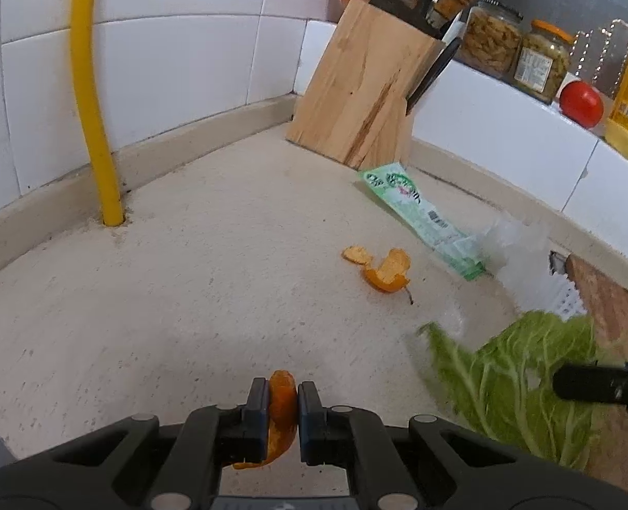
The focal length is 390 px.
Depth-wise, of the point at column 232, row 185 and the point at column 63, row 186, the nearer is the point at column 63, row 186.
The point at column 67, row 186 lies at roughly 277 millimetres from the camera.
In this image, the depth of the point at column 377, row 329 is roughly 280 millimetres.
